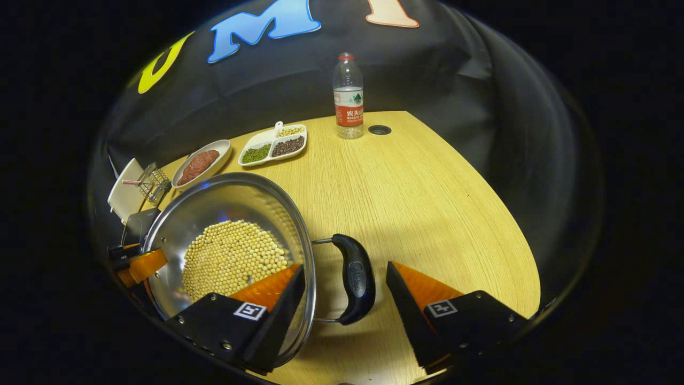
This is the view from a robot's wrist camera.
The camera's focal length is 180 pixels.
the surface at x=349, y=185 depth (from camera): 10.1 inches
the surface at x=217, y=232 distance to camera: 7.8 inches
more remote of the tray at pixel x=273, y=144 and the bottle at pixel x=348, y=96: the tray
closer one (the surface at x=439, y=166, the pot at pixel x=224, y=240): the pot at pixel x=224, y=240
the surface at x=437, y=120 depth value: 19.0 inches
